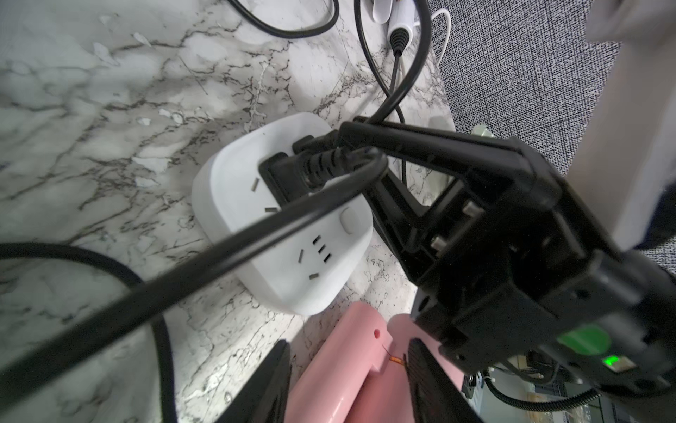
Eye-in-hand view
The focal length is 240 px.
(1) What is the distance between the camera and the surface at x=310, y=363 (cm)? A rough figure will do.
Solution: 14
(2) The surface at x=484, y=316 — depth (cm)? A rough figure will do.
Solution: 8
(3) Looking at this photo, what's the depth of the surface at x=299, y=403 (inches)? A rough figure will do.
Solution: 5
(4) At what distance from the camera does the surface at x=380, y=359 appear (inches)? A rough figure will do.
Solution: 6
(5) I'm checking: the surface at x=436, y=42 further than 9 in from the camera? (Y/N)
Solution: Y
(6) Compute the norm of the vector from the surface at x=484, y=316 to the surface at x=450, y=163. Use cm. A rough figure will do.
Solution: 5
